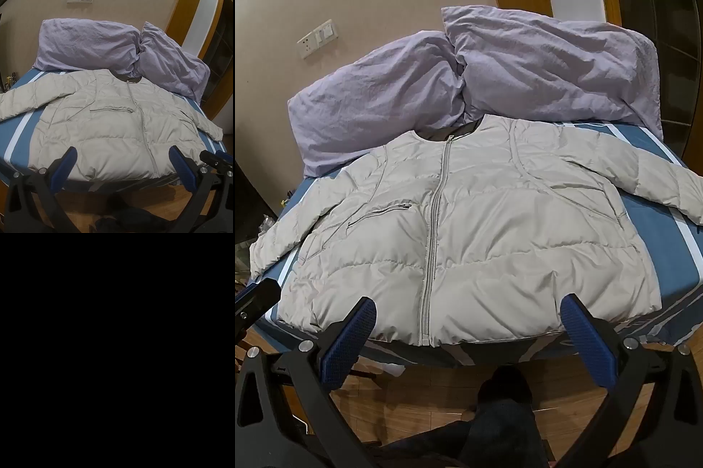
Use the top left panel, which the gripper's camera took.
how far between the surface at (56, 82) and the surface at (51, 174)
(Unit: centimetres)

38.8 cm.

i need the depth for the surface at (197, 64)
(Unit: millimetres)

569 mm.

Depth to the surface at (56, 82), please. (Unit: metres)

0.361 m.

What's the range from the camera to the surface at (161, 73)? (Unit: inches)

23.0 in.

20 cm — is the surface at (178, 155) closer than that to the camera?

Yes.

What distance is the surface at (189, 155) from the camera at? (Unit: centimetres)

25.1 cm.

